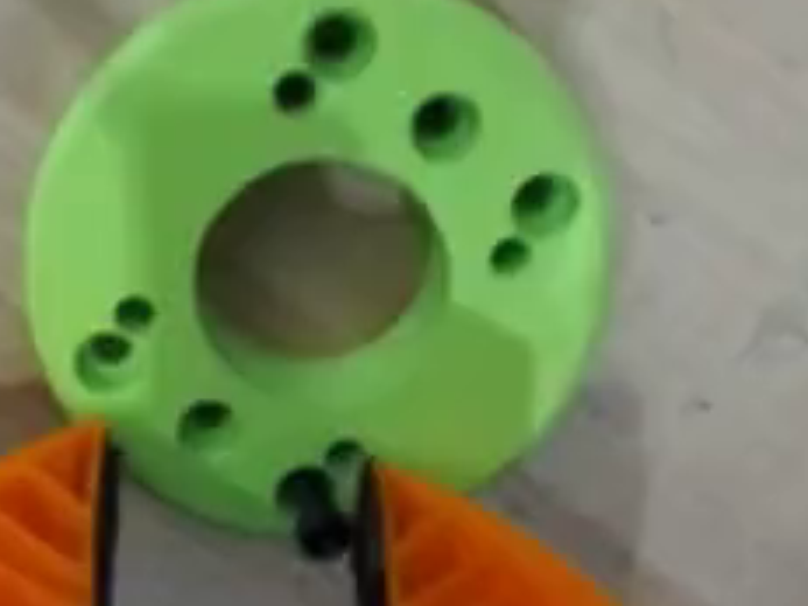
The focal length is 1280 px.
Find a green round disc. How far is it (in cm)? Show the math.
Location: (320, 61)
Endpoints: (28, 302), (599, 175)
Size in pixels = sqrt((599 - 28)^2 + (302 - 175)^2) = 585 px
True size ≈ 8.7 cm
Depth = focal length * true size / size in pixels = 1280 * 8.7 / 585 = 19.0 cm
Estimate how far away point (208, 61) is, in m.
0.192
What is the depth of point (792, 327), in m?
0.220
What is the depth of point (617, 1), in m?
0.199
